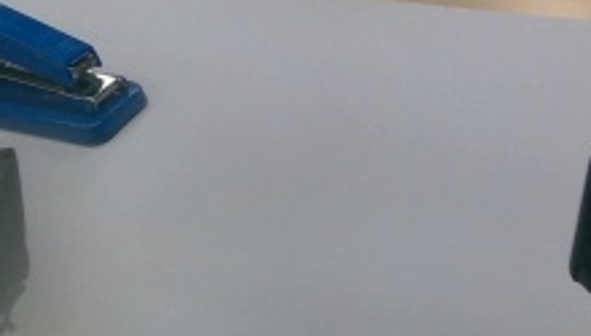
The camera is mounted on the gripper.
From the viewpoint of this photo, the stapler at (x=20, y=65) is 28.4 cm away.
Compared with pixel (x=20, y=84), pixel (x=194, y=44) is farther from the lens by 7.5 cm.
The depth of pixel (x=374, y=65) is 33.6 cm.
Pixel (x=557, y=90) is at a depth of 30.8 cm.
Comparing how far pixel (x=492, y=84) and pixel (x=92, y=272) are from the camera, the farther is pixel (x=492, y=84).
